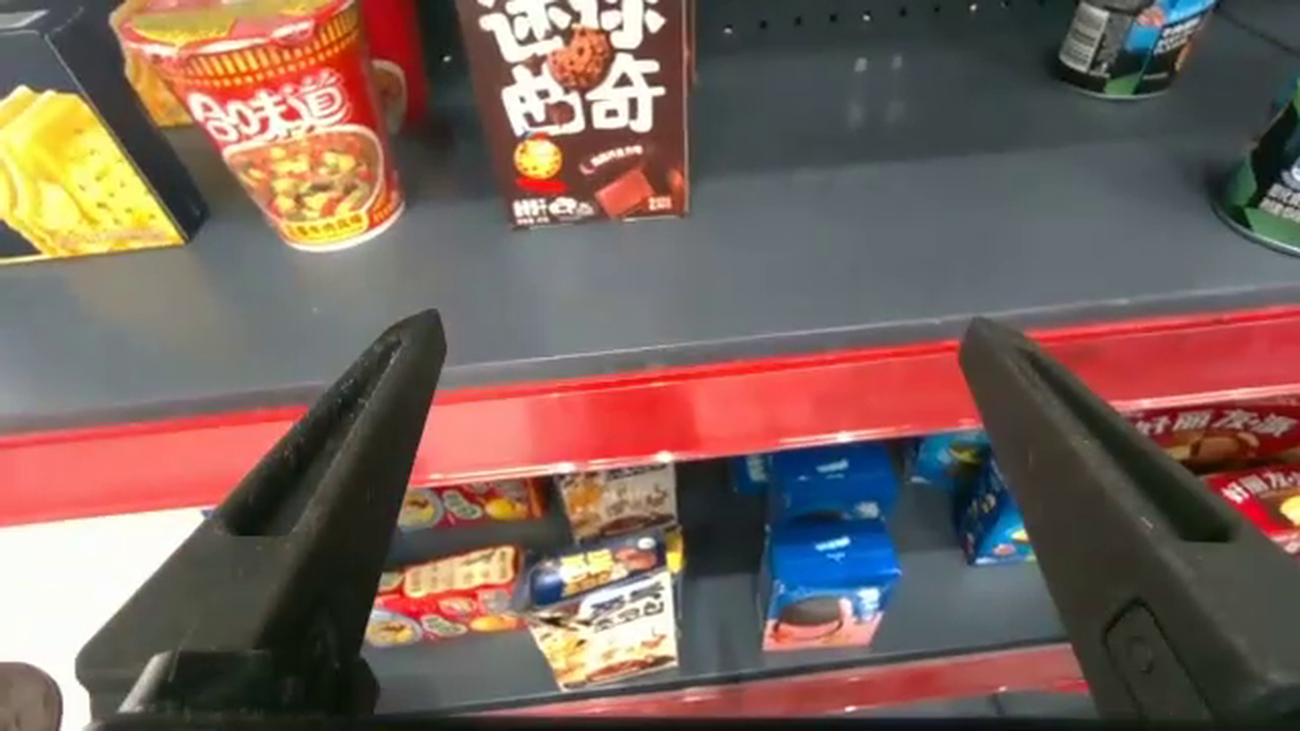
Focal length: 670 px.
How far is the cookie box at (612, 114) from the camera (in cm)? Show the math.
Actual span ≈ 8.9 cm
Edges: (482, 114), (687, 114)
Span in pixels = 687 - 482 = 205 px
Distance from the camera = focal length · actual span / span in pixels = 670 · 8.9 / 205 = 29.1 cm
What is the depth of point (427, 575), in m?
0.558
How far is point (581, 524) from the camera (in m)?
0.634
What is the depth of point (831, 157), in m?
0.367
